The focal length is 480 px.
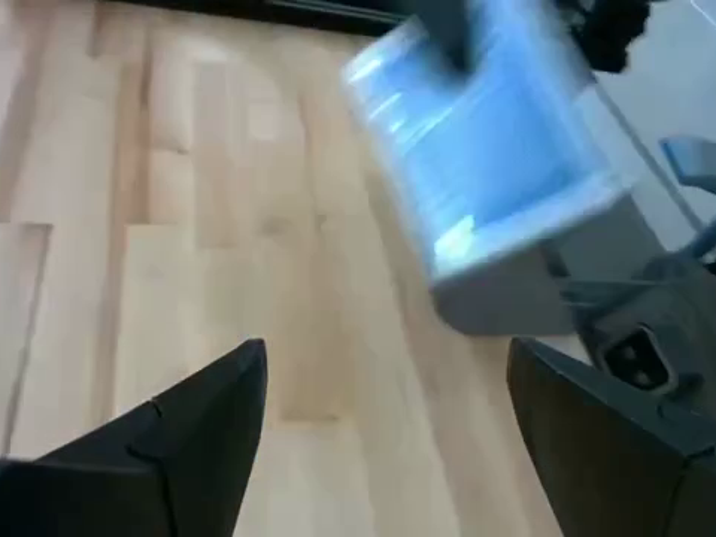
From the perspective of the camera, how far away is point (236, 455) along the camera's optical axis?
0.272 ft

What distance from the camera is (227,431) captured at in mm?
78

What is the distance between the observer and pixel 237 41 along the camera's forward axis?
0.472 meters

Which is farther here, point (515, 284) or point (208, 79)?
point (208, 79)

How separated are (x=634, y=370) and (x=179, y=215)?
1.063 feet

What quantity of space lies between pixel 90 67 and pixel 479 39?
0.363 m

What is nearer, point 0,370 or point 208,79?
point 0,370

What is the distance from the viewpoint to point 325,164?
401 millimetres

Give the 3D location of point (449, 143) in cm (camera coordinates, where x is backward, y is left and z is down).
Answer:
(-16.7, -3.1, -4.3)

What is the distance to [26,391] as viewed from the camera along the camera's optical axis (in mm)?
243

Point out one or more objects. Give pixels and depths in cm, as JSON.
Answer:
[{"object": "card", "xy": [487, 164], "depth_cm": 16.4}]

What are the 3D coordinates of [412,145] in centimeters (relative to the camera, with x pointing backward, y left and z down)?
(-17.2, -1.9, -4.3)

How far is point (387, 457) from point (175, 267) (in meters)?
0.175

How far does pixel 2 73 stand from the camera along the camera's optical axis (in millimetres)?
365

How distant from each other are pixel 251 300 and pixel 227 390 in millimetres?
235

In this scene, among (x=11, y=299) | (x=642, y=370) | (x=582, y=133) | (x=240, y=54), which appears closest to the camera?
(x=582, y=133)

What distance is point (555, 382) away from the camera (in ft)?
0.286

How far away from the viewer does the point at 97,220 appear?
1.026 feet
